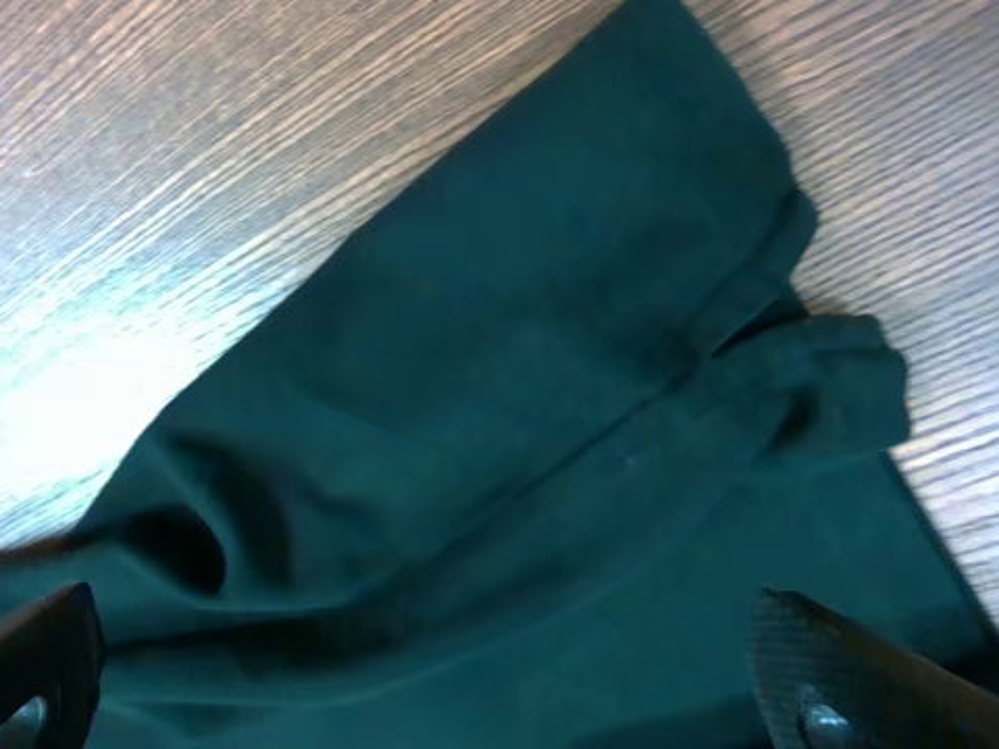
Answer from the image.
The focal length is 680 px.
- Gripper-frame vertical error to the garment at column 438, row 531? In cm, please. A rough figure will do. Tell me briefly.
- Move 5 cm down.
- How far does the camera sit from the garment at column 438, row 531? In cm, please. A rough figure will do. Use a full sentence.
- Relative to the camera, the garment sits at a depth of 19 cm.
